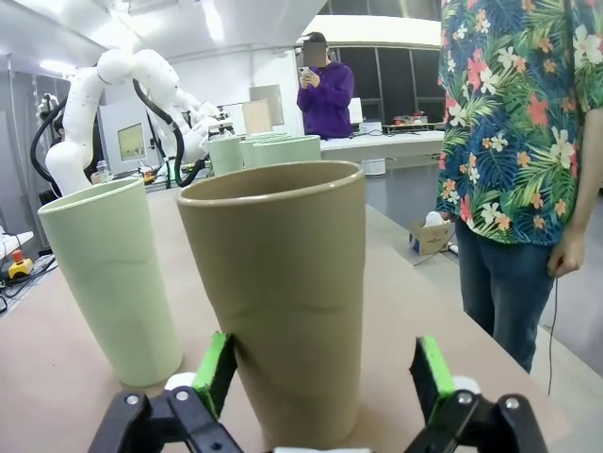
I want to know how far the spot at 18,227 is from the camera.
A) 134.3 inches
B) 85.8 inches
A
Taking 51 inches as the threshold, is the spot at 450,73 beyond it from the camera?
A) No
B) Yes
A
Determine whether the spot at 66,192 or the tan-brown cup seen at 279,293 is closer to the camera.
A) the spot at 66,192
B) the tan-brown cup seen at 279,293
B
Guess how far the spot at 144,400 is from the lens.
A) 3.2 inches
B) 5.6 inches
A
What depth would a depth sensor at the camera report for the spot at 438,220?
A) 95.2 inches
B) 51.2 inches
A
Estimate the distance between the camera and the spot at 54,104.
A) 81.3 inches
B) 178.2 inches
A
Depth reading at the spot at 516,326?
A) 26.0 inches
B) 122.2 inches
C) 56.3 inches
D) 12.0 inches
A
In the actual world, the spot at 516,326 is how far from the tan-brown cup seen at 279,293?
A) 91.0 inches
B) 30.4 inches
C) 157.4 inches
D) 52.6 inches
B
